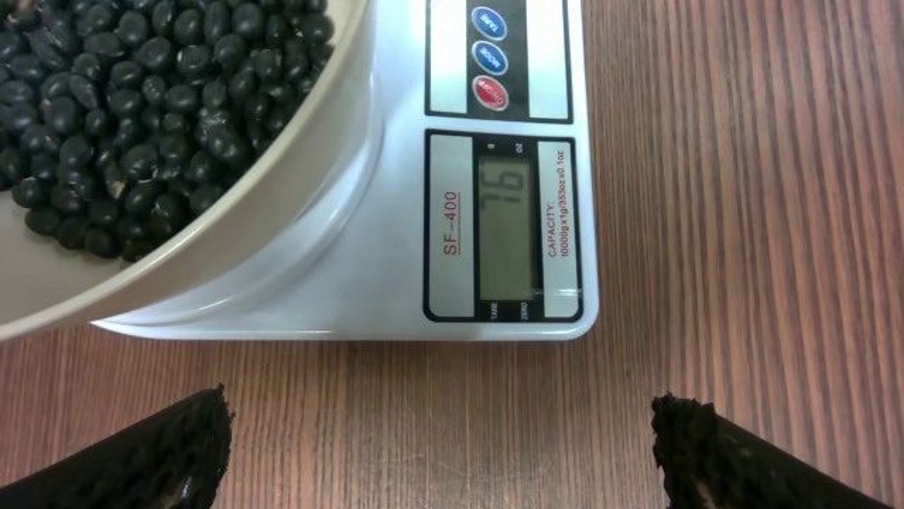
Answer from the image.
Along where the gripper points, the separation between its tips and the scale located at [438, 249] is 7cm.
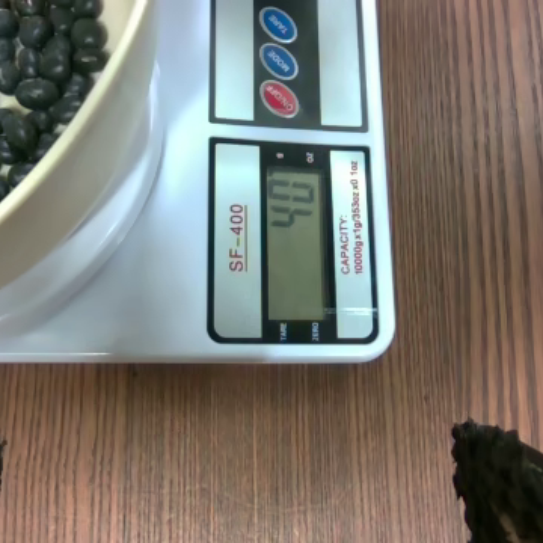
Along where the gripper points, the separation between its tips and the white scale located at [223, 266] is 7cm.
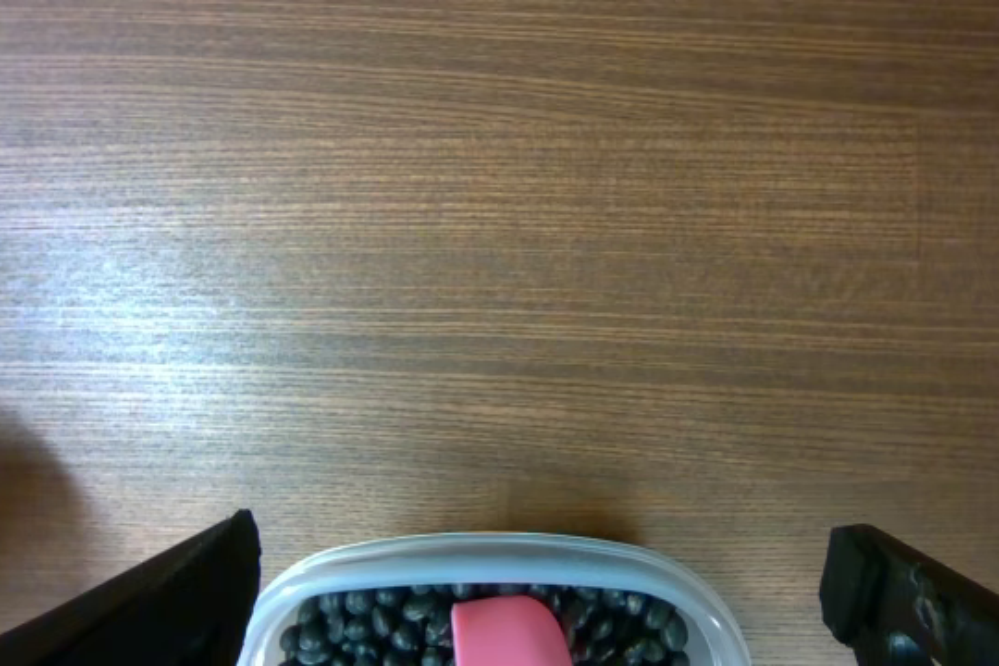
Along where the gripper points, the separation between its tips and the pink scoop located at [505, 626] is 6cm.
